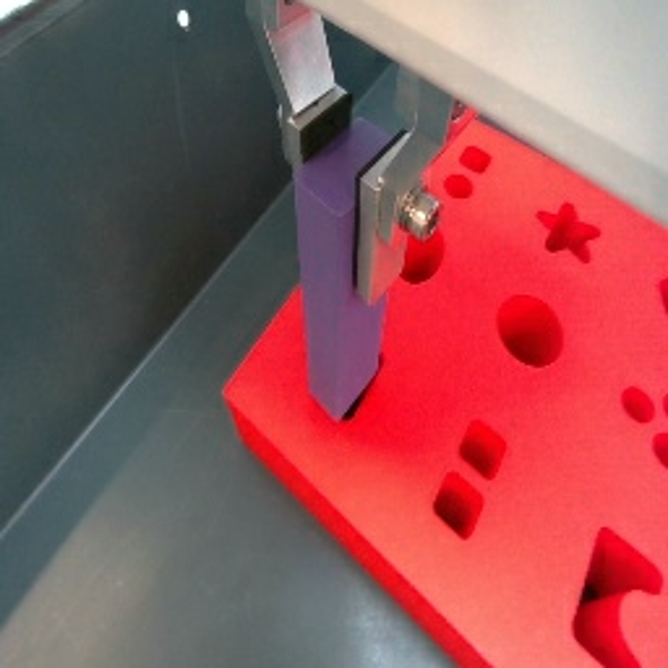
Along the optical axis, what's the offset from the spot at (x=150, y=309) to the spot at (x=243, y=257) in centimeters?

4.1

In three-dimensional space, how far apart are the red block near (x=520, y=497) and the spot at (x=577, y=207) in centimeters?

15.5

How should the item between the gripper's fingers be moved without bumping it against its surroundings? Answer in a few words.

Keep it upright and move slowly.

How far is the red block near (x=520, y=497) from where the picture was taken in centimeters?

18.5

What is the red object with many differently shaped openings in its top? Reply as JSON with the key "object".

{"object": "red block with shaped holes"}

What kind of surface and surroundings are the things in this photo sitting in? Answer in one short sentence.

They are on a smooth grey surface beside a dark grey wall.

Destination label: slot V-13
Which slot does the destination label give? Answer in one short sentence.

The label gives slot V-13.

